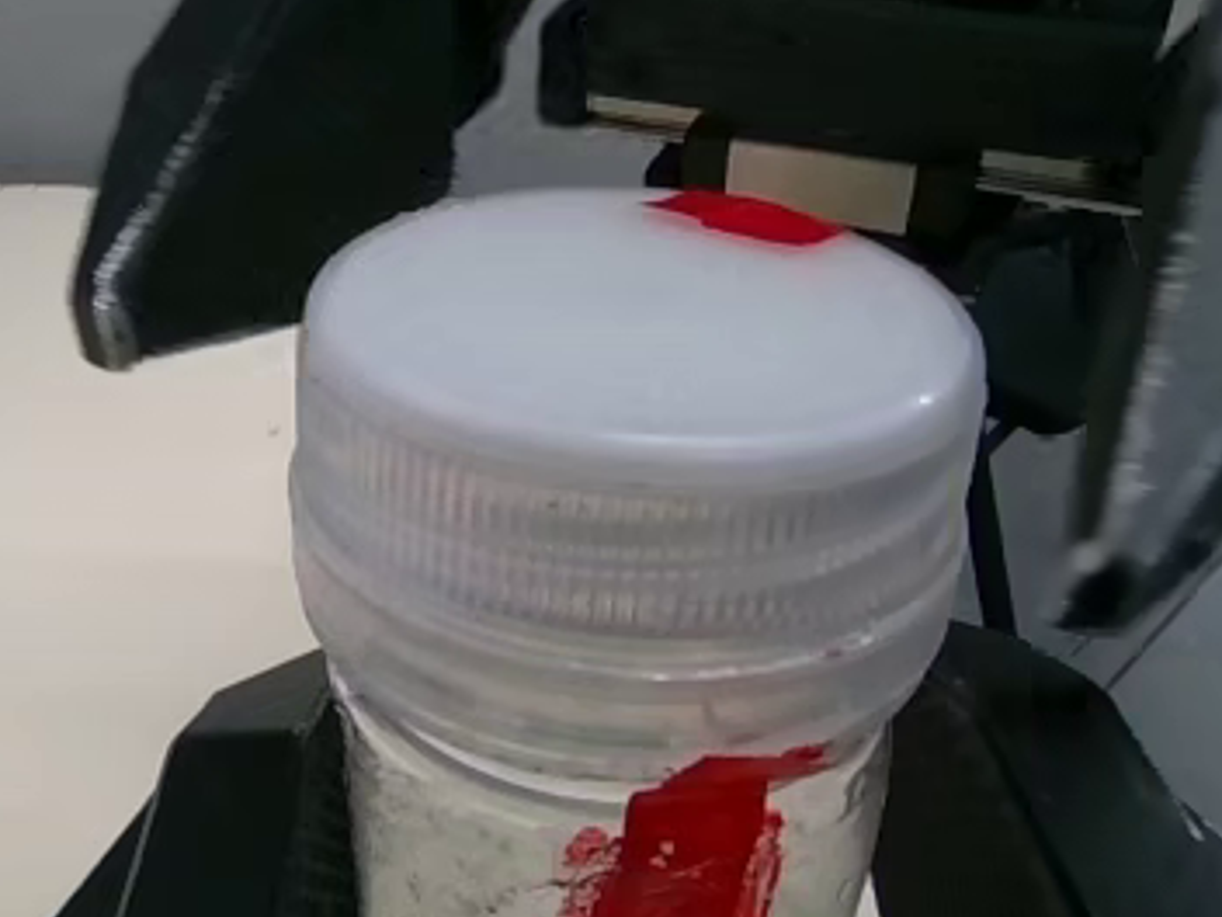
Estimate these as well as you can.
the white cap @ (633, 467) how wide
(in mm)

About 33 millimeters across.

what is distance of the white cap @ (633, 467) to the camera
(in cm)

Its depth is about 5.9 centimeters.

